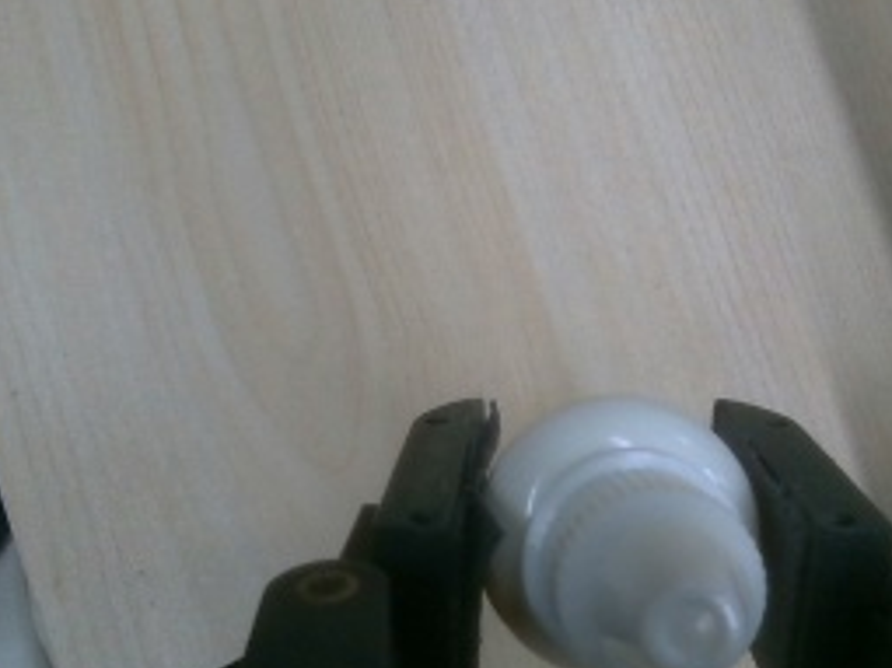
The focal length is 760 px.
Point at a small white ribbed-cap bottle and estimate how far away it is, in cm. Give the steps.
Pixel: (620, 536)
Endpoints: (498, 545), (757, 545)
Size in pixels = 757 - 498 = 259 px
Actual size ≈ 2.7 cm
Depth = focal length · actual size / size in pixels = 760 · 2.7 / 259 = 7.9 cm
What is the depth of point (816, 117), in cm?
14.5
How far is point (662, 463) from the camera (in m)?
0.08
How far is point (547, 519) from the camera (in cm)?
8.1
